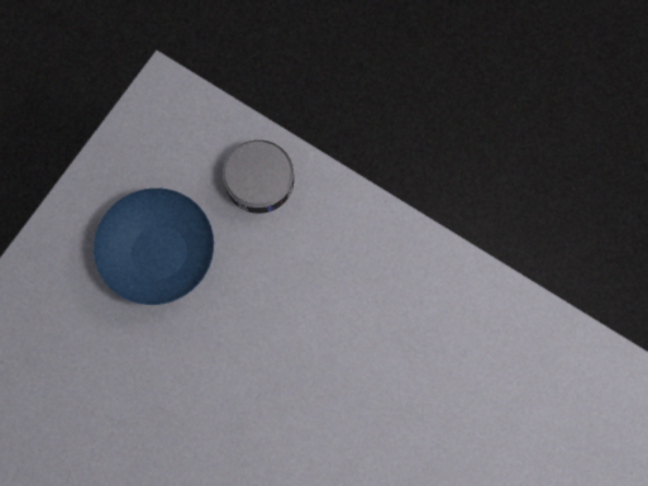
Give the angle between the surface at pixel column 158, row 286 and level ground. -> 29°
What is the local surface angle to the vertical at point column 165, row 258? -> 90°
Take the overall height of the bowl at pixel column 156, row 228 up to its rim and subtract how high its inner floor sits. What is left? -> 3.4 cm
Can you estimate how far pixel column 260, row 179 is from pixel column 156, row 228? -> 14.0 cm
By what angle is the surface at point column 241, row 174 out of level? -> 0°
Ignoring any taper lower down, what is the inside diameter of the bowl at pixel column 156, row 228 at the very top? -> 13.7 cm
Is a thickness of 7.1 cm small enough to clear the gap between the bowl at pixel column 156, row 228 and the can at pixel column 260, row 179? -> no
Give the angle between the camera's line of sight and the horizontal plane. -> 76°
